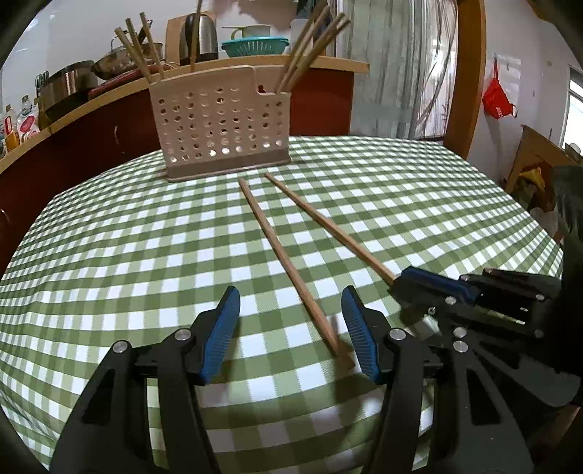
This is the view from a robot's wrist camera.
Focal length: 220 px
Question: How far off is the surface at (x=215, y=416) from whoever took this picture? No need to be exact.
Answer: 9 cm

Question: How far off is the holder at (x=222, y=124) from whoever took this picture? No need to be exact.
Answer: 25 cm

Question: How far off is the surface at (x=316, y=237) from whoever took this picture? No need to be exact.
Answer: 20 cm

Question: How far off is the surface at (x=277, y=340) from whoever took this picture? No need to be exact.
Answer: 13 cm

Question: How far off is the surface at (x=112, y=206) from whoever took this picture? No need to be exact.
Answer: 24 cm

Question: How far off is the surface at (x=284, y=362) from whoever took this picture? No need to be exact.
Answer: 12 cm

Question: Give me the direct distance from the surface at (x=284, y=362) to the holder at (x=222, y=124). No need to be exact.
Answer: 27 cm

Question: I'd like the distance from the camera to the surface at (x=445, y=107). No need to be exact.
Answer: 145 cm

